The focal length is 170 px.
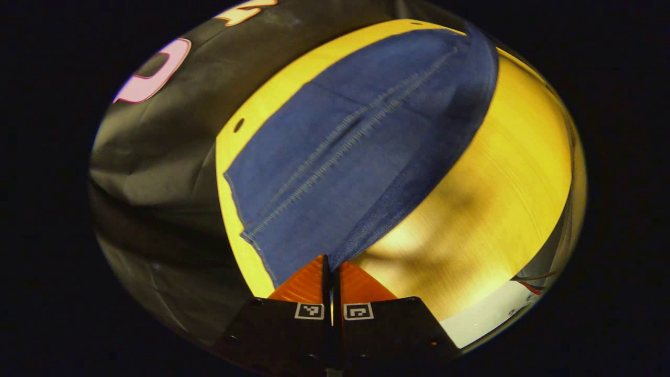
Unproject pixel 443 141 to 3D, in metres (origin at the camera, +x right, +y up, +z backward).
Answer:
(0.100, 0.053, -0.124)

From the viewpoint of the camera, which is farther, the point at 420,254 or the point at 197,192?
the point at 197,192

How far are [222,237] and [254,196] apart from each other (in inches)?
16.91

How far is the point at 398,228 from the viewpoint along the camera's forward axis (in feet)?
0.436

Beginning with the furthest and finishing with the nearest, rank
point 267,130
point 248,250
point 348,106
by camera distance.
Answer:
1. point 267,130
2. point 248,250
3. point 348,106

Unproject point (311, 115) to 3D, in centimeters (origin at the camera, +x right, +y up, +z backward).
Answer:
(-3.3, 12.6, -21.8)

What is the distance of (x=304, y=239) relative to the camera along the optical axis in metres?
0.171

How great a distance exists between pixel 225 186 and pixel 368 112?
0.331 metres

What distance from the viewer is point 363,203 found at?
0.149 meters

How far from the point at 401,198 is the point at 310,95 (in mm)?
240

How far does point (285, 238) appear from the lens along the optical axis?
18.4cm

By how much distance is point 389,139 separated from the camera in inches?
5.90

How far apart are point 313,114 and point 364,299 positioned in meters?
0.245

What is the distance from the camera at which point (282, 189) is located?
0.666 ft

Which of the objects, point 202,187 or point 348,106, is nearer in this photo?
point 348,106

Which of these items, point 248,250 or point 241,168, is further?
point 241,168

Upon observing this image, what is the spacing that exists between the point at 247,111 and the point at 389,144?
440mm

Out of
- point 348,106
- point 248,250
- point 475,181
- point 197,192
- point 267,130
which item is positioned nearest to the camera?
point 475,181

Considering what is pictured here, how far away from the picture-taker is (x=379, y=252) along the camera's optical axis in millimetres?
136

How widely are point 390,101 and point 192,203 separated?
73.8cm

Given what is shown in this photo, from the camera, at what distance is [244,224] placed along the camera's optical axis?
0.234 metres

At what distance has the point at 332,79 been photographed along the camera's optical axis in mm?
226

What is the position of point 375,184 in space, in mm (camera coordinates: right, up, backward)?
(37, 7, -148)
